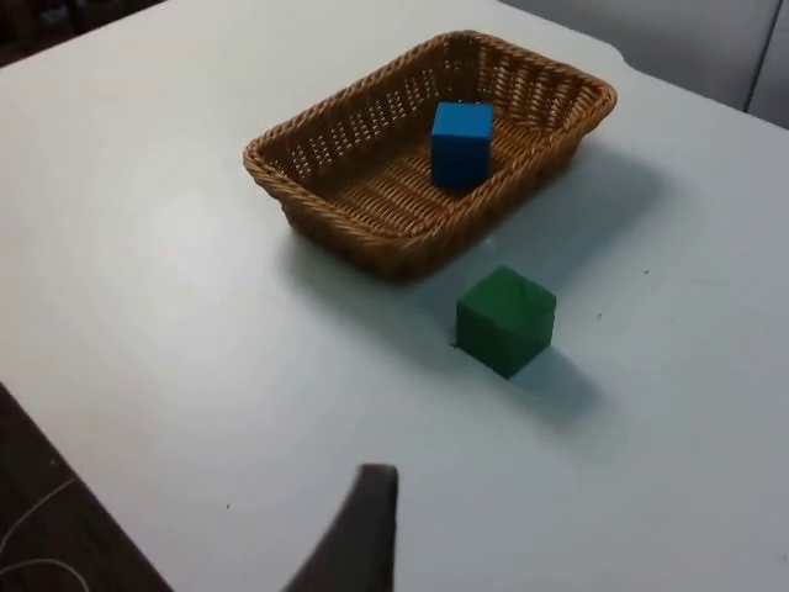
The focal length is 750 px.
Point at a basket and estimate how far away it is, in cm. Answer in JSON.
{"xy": [334, 222], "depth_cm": 55.2}
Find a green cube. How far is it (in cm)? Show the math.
Location: (504, 321)
Opposite edges: (478, 361), (530, 281)
Size in the image = √((530 - 478)² + (361 - 281)²) = 95 px
Real size ≈ 6.7 cm
Depth = focal length × real size / size in the image = 750 × 6.7 / 95 = 52.9 cm
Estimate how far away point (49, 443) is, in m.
0.509
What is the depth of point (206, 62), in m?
0.856
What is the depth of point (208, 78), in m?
0.832
